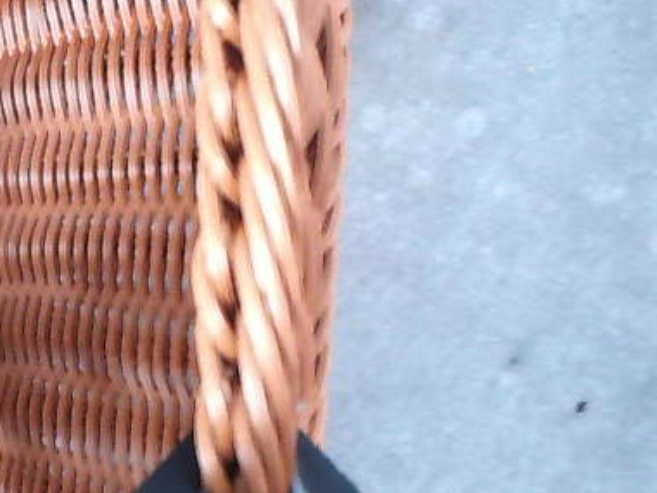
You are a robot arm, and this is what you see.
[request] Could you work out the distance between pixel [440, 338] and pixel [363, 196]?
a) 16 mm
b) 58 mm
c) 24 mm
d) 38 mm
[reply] b
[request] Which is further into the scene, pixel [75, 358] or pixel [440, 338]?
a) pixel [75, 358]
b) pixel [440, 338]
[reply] b
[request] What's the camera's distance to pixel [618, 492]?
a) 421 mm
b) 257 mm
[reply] b
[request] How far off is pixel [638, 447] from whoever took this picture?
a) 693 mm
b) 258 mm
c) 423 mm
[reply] b
